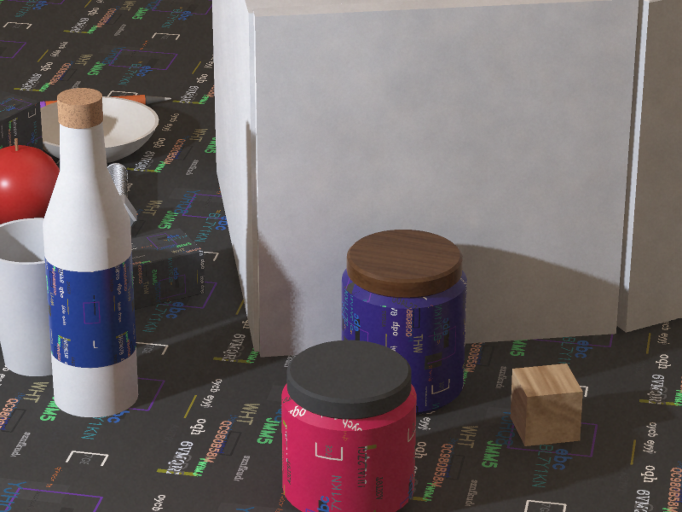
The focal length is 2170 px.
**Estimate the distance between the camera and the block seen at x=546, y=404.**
148cm

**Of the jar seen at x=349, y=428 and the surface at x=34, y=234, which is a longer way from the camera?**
The surface at x=34, y=234

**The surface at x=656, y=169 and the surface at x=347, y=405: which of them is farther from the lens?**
The surface at x=656, y=169

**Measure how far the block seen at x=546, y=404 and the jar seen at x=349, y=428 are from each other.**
18cm

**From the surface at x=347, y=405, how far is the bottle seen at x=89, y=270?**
22cm

